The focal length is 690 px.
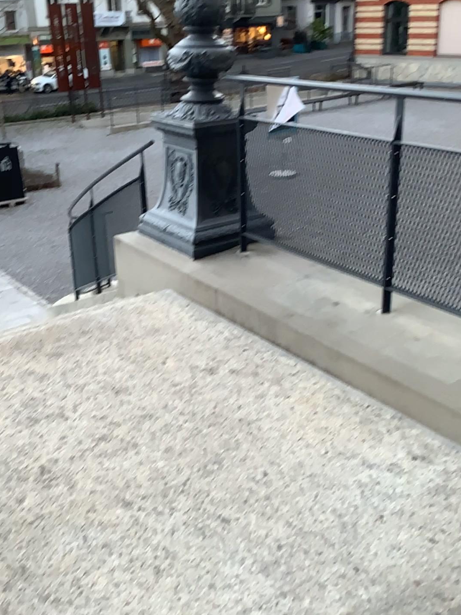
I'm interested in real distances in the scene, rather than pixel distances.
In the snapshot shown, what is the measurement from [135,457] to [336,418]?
781mm

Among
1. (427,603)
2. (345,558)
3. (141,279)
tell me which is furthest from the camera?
(141,279)

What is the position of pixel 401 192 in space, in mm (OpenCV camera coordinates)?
(743, -503, 2979)

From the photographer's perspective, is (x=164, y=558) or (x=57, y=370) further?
(x=57, y=370)

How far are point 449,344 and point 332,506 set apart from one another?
994 mm

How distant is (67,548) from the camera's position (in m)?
2.11

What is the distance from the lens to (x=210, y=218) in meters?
4.08

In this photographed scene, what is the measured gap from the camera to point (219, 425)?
8.80 ft

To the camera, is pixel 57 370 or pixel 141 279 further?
pixel 141 279

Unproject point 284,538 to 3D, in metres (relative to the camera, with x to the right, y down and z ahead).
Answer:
(0.16, 0.69, 2.12)

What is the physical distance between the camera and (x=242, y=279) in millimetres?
3631

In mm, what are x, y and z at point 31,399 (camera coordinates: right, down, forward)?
(-834, 384, 2904)

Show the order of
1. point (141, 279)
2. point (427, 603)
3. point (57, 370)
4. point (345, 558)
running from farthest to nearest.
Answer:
1. point (141, 279)
2. point (57, 370)
3. point (345, 558)
4. point (427, 603)

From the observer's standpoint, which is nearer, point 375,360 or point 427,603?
point 427,603

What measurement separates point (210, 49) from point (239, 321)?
1.56 meters

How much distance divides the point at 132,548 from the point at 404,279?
67.1 inches

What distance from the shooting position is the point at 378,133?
9.79ft

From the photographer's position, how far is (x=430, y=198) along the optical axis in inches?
113

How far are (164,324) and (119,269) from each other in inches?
42.3

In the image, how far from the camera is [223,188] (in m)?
4.07

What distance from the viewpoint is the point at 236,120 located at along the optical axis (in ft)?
12.9

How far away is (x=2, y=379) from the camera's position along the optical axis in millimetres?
3073

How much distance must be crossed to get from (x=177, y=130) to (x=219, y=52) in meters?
0.51
